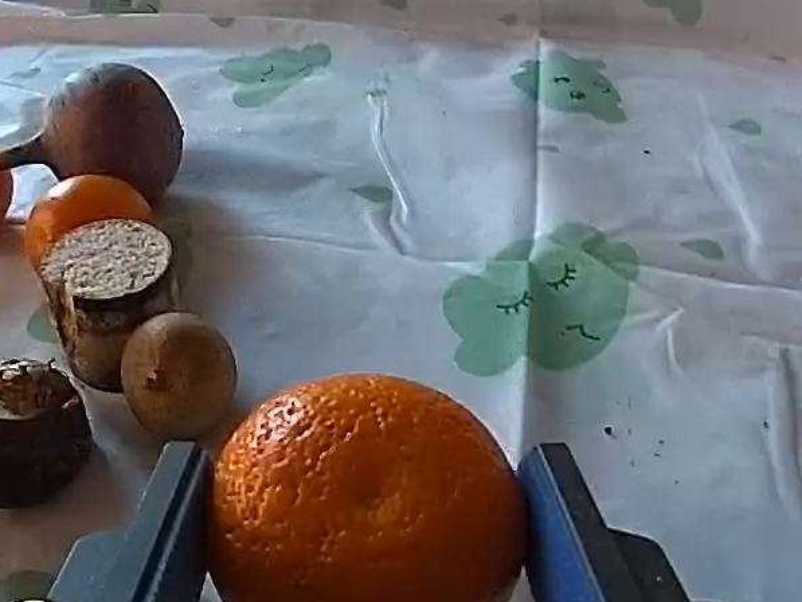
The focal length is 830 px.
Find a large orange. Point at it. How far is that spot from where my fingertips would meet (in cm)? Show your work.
Where the fingertips would meet: at (367, 476), depth ≈ 12.9 cm
Large orange: at (368, 528), depth ≈ 9.9 cm
Ahead = object depth − fingertip depth = 9.9 − 12.9 = -3.0 cm
Right of the fingertips ≈ 0.0 cm
Down from the fingertips ≈ -0.2 cm
Total distance = √(ahead² + right² + down²) = √((-3.0)² + 0.0² + (-0.2)²) = 3.0 cm
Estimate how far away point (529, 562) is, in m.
0.105
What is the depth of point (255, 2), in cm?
40.1
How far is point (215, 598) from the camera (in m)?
0.144
